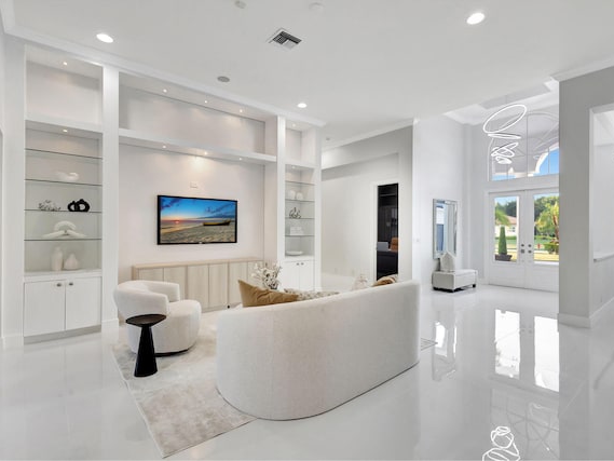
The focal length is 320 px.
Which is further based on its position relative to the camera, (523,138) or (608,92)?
(523,138)

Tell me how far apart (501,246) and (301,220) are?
5049 mm

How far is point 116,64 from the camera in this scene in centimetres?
423

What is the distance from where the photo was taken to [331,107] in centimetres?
590

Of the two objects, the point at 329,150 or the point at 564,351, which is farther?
the point at 329,150

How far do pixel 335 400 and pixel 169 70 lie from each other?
4.65 meters

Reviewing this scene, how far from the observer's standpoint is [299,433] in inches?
82.7

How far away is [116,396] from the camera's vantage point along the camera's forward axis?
2549mm

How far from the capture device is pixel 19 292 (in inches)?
143

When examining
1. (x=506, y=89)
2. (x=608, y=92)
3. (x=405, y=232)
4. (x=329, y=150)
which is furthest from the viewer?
(x=329, y=150)

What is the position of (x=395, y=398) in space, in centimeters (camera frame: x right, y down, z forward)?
(70, 133, 254)

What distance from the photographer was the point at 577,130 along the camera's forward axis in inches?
175

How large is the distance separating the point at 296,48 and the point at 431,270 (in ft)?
17.5

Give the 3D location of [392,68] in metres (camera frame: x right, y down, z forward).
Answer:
(1.19, -2.26, 4.50)

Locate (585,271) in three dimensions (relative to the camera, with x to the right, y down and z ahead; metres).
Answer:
(3.80, 0.56, 4.37)

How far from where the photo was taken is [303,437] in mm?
2056

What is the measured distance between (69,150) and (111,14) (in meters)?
1.82

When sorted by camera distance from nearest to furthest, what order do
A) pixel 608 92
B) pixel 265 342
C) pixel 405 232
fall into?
pixel 265 342 < pixel 608 92 < pixel 405 232

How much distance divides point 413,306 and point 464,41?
3.14 m

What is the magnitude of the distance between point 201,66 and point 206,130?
1.19 metres

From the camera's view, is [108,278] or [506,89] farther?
[506,89]

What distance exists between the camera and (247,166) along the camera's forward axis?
5991mm

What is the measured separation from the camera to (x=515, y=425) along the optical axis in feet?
7.21
